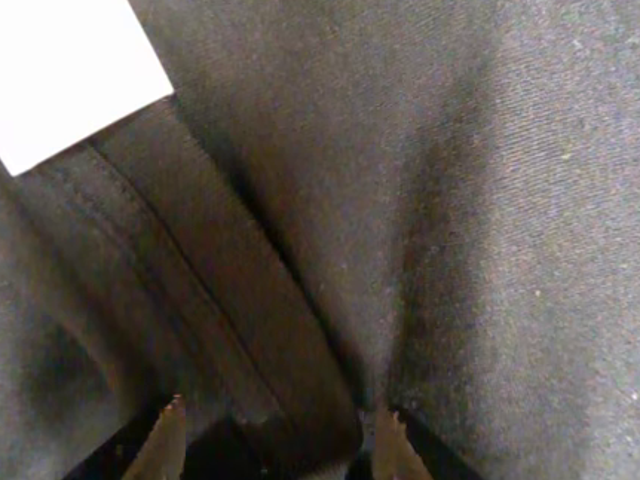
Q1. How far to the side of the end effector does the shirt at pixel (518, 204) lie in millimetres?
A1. right by 47

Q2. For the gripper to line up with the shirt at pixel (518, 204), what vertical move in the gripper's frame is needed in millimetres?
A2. up by 39

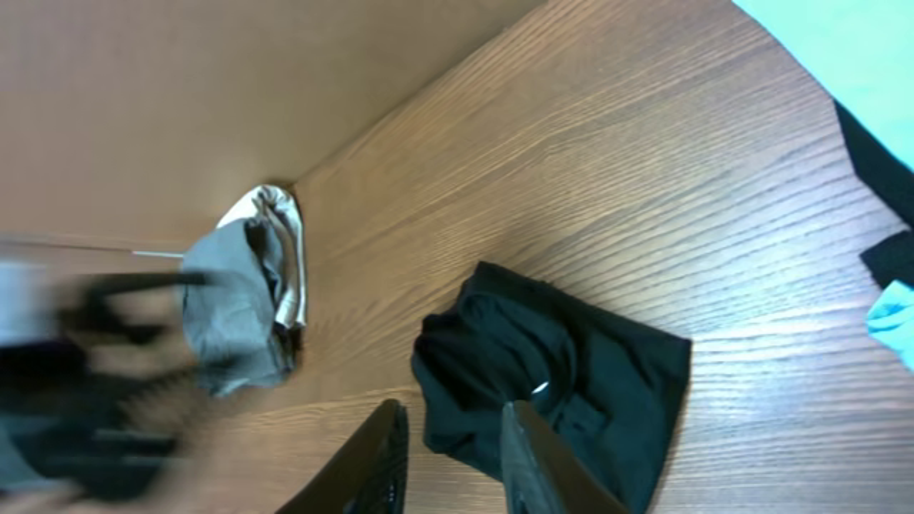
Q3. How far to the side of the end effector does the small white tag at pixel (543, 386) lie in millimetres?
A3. right by 81

